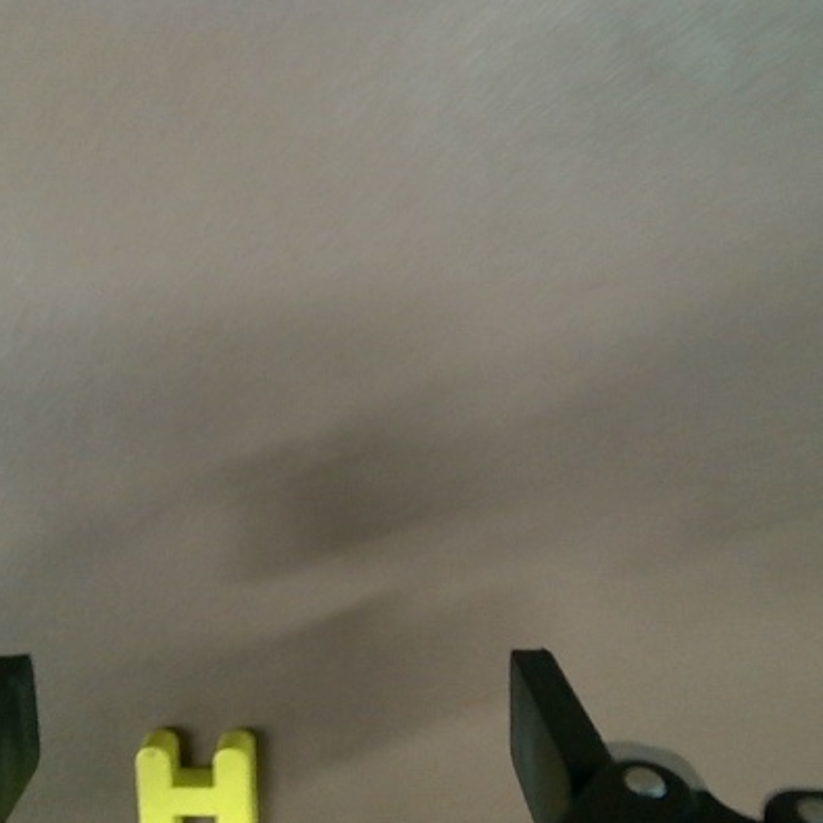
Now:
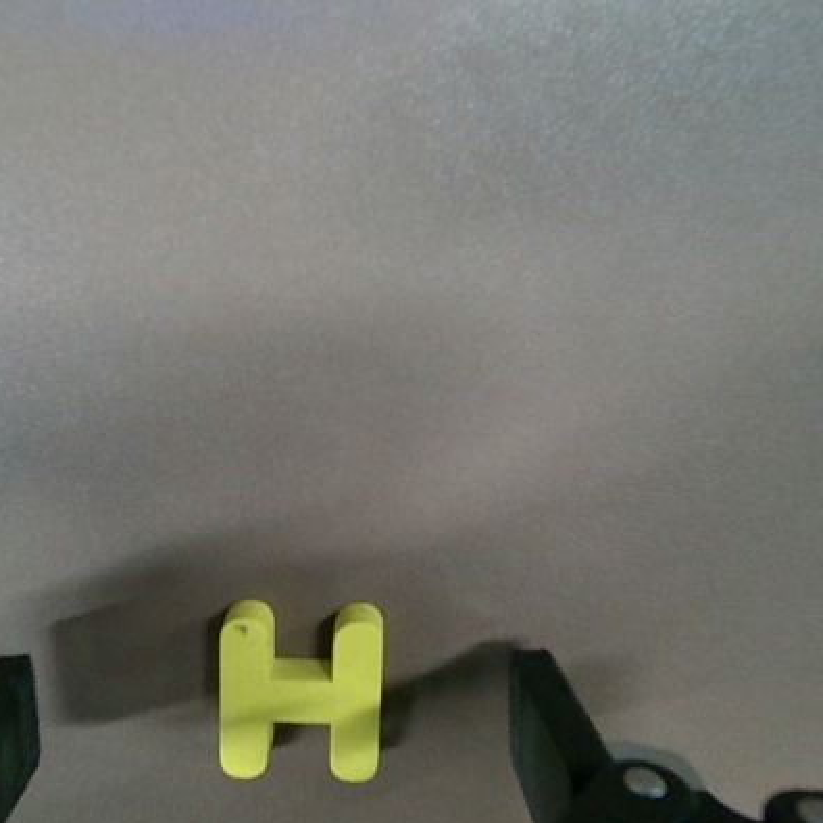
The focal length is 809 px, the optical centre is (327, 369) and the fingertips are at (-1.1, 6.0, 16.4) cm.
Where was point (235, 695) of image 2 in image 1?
[147, 798]
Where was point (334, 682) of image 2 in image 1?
[216, 788]
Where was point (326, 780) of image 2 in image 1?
out of view
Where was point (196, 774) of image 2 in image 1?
out of view
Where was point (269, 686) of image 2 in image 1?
[171, 792]
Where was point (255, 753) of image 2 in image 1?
out of view
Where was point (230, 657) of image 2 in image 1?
[143, 773]
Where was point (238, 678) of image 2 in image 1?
[149, 787]
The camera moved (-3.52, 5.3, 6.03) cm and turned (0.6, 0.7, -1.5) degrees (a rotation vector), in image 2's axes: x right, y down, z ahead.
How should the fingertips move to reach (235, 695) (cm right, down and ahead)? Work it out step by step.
In image 1: (147, 798)
Lens distortion: small
With the camera's turn undone = (147, 798) rotated by (-0.6, -0.7, 1.5) degrees = (124, 805)
Parallax in x = 124 - 235 = -111 px
Pixels from centre = 124 - 327 = -203 px
Depth = (focal length * move right - pixels from centre * move ahead) / parallax = (809 * (-3.52) - (-203) * 6.03) / (-111) = (-2847.68 - (-1224.09)) / (-111) = -1623.59 / (-111) = 14.6 cm
Right of the camera = (x - centre x) * depth / focal length = (235 - 327) * 14.6 / 809 = -1.7 cm
Down from the camera = (y - centre y) * depth / focal length = (695 - 369) * 14.6 / 809 = 5.9 cm
Offset = (right, down, depth) - fingertips = (-1.7, 5.9, 14.6) - (-1.1, 6.0, 16.4) = (-0.6, -0.1, -1.8) cm
Between the fingers? yes
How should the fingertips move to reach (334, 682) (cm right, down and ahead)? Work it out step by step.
In image 1: (216, 788)
Lens distortion: small
With the camera's turn undone = (216, 788) rotated by (-0.6, -0.7, 1.5) degrees = (194, 796)
Parallax in x = 194 - 334 = -140 px
Pixels from centre = 194 - 327 = -133 px
Depth = (focal length * move right - pixels from centre * move ahead) / parallax = (809 * (-3.52) - (-133) * 6.03) / (-140) = (-2847.68 - (-801.99)) / (-140) = -2045.69 / (-140) = 14.6 cm
Right of the camera = (x - centre x) * depth / focal length = (334 - 327) * 14.6 / 809 = 0.1 cm
Down from the camera = (y - centre y) * depth / focal length = (682 - 369) * 14.6 / 809 = 5.6 cm
Offset = (right, down, depth) - fingertips = (0.1, 5.6, 14.6) - (-1.1, 6.0, 16.4) = (1.2, -0.4, -1.8) cm
Between the fingers? yes
